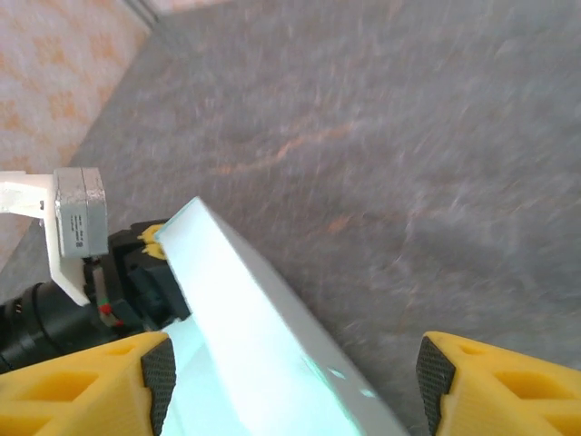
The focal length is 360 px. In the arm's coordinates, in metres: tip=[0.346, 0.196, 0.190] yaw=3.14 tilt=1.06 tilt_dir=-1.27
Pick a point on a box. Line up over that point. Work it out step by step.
Box: at (245, 318)
Where the gripper would land: (421, 392)
Gap right in the image: about -0.053 m
Gap up in the image: about 0.026 m
Image right, in the arm's axes = (cos(yaw), sin(yaw)) = (cos(3.14), sin(3.14)) = (-1.000, 0.002)
Image up, in the arm's axes = (-sin(yaw), cos(yaw)) = (-0.002, -1.000)
Move = gap right * image right + gap up * image up = -0.053 * (-1.000, 0.002) + 0.026 * (-0.002, -1.000) = (0.053, -0.026) m
Goal = tip + move = (0.346, 0.196) + (0.053, -0.026) = (0.399, 0.170) m
Length of the move = sqrt(0.053^2 + (-0.026)^2) = 0.059 m
Lined up to begin with (within 0.02 m)? 0.059 >= 0.02, so no
